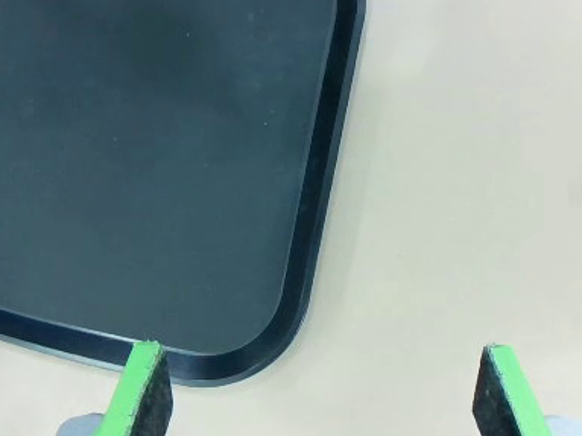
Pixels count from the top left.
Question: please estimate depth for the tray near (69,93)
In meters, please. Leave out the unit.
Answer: 0.284

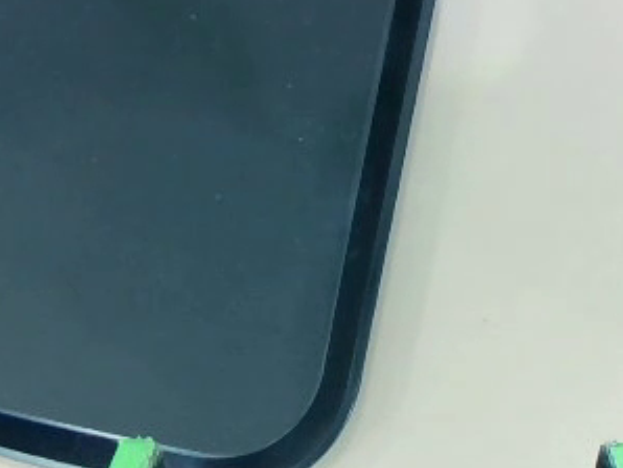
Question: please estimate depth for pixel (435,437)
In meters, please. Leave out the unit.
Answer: 0.308

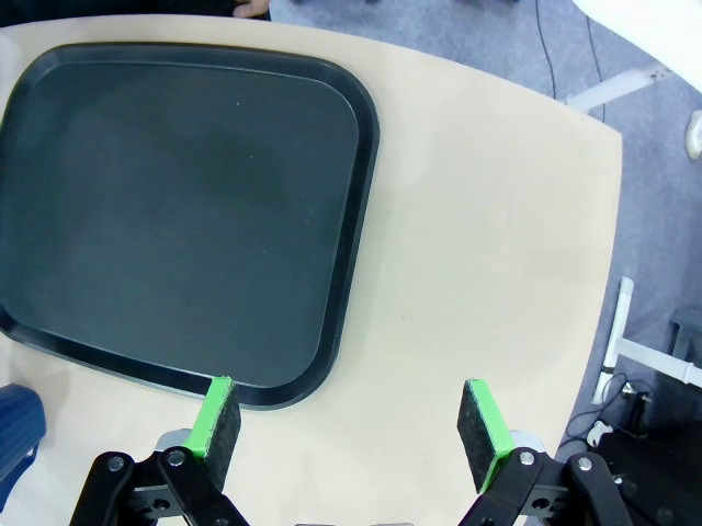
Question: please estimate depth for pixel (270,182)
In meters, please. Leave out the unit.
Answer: 0.285

